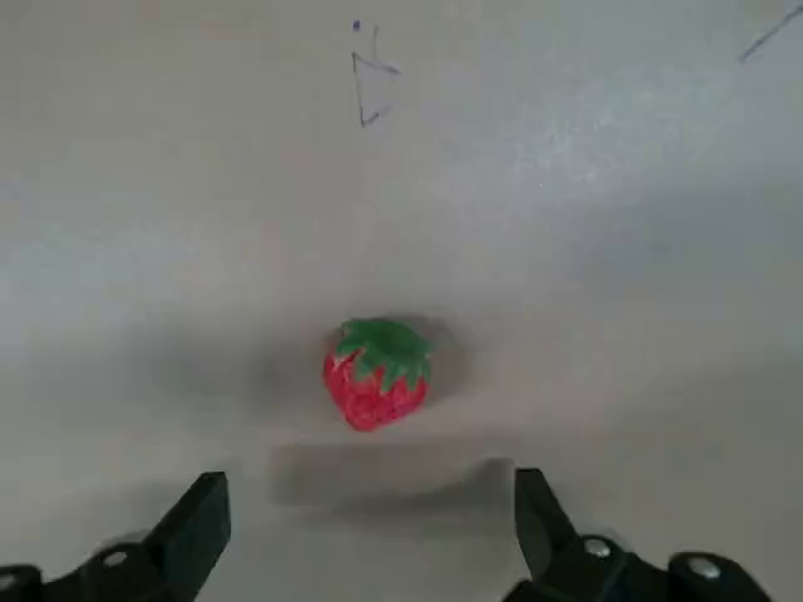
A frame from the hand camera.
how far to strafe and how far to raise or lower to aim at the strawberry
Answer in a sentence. Shift it 2 mm right and 39 mm up.
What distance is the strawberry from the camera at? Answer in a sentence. The camera is 134 mm from the strawberry.
